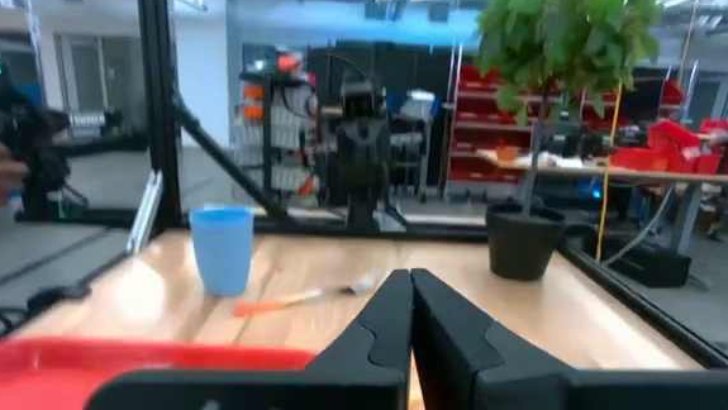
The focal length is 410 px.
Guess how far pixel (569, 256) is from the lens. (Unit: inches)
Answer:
26.8 inches
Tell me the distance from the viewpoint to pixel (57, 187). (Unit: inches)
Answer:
29.4 inches
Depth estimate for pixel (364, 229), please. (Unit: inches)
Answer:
29.4 inches
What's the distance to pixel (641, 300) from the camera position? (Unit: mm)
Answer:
516 millimetres
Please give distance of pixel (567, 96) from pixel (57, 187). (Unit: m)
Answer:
0.854 metres
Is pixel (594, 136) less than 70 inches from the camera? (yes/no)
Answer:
no
